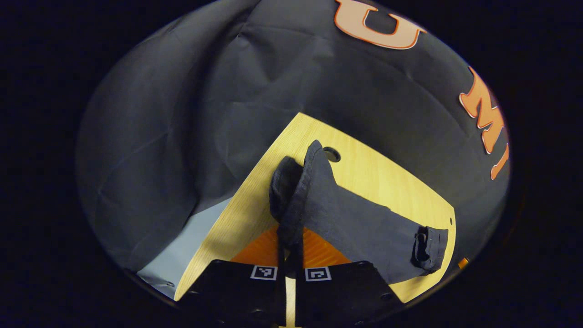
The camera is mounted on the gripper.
For my depth test, please say which of the point at 216,195 and the point at 276,86 is the farther object. Between the point at 276,86 and the point at 216,195, the one that lies farther from the camera is the point at 216,195.
Check if the point at 213,187 is closer to camera than the point at 350,72. Return a boolean. False
Along the viewing direction, how far away is the point at 372,145? Measured from the camera, the point at 372,145 is 20.0 inches away.
